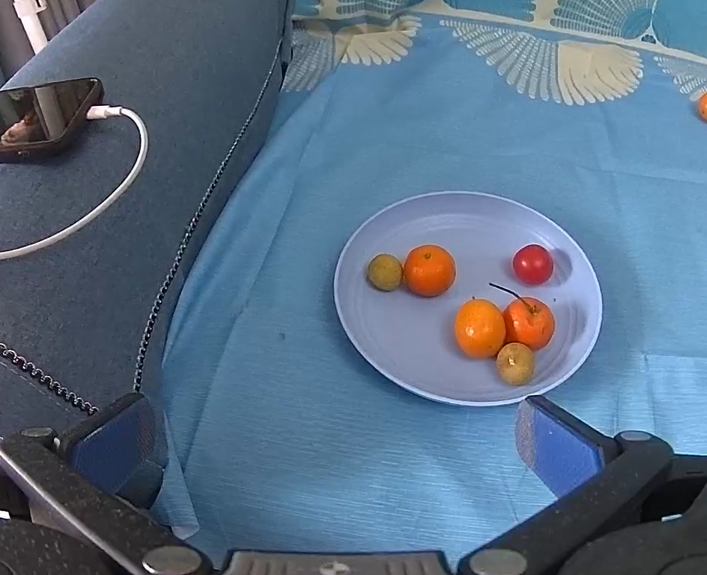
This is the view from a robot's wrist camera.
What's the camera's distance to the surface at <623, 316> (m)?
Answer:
approximately 0.394 meters
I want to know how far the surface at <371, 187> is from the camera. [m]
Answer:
approximately 0.494 meters
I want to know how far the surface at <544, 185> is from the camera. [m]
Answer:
approximately 0.490 meters
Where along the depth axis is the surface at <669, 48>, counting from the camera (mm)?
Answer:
approximately 619 millimeters
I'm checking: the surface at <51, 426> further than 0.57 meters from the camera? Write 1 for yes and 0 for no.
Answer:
0
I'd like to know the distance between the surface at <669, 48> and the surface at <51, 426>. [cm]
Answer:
approximately 80.1 centimeters
